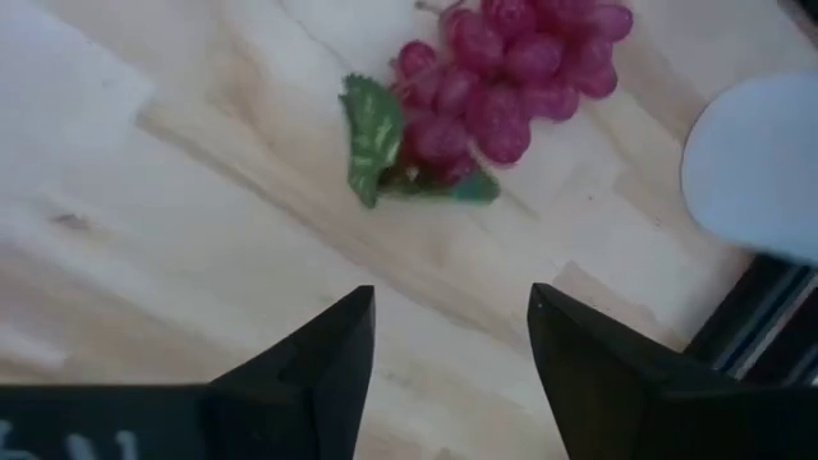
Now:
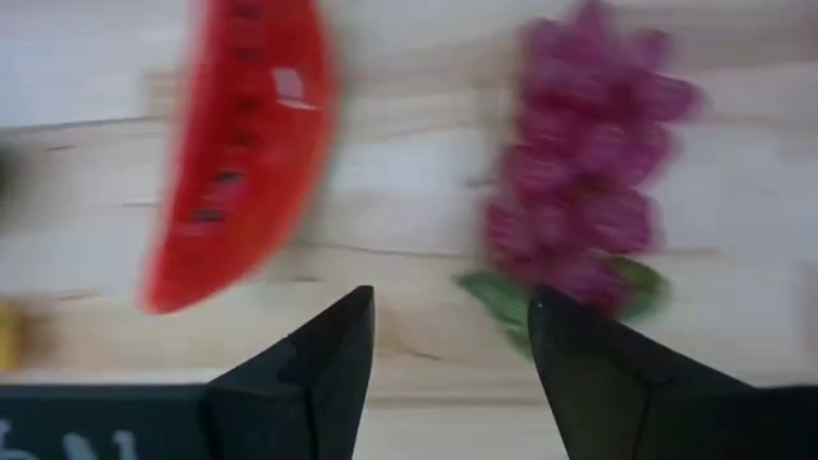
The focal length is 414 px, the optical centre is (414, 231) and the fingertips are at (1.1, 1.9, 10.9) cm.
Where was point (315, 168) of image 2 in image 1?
out of view
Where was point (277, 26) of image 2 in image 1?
out of view
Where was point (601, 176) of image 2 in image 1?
[516, 80]
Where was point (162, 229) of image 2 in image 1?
out of view
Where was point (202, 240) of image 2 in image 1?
out of view
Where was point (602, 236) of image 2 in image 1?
[486, 123]
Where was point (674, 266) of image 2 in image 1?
[504, 203]
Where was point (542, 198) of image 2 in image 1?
[468, 59]
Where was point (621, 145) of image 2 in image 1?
[548, 67]
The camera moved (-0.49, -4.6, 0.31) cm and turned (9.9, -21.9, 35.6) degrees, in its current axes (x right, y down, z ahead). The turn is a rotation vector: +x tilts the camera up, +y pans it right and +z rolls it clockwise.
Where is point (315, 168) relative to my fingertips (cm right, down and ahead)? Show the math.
In image 1: out of view, so can't triangulate
Depth ≈ 18.5 cm
Right of the camera = (x - centre x) × depth / focal length = (315 - 414) × 18.5 / 414 = -4.4 cm
Down from the camera = (y - centre y) × depth / focal length = (168 - 231) × 18.5 / 414 = -2.8 cm
From the fingertips = (right, down, depth) - fingertips = (-4.4, -2.8, 18.5) - (1.1, 1.9, 10.9) = (-5.5, -4.7, 7.6) cm
Between the fingers? no
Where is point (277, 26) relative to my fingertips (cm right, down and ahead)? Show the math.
In image 1: out of view, so can't triangulate
Depth ≈ 15.3 cm
Right of the camera = (x - centre x) × depth / focal length = (277 - 414) × 15.3 / 414 = -5.1 cm
Down from the camera = (y - centre y) × depth / focal length = (26 - 231) × 15.3 / 414 = -7.6 cm
From the fingertips = (right, down, depth) - fingertips = (-5.1, -7.6, 15.3) - (1.1, 1.9, 10.9) = (-6.2, -9.5, 4.4) cm
Between the fingers? no
